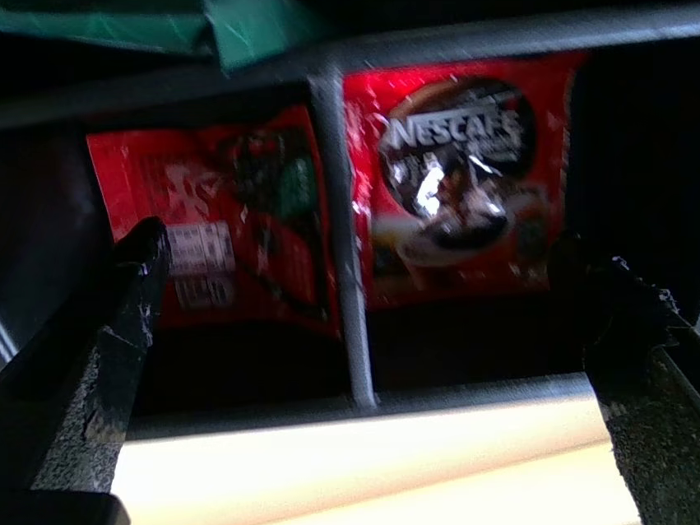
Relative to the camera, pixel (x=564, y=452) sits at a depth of 37.1 centimetres.
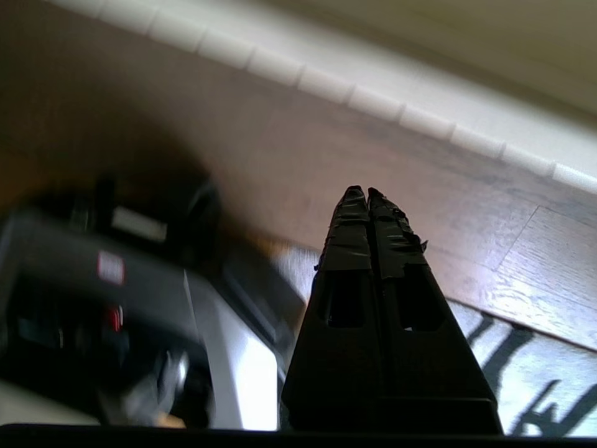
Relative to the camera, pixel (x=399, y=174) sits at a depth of 60.1 centimetres.
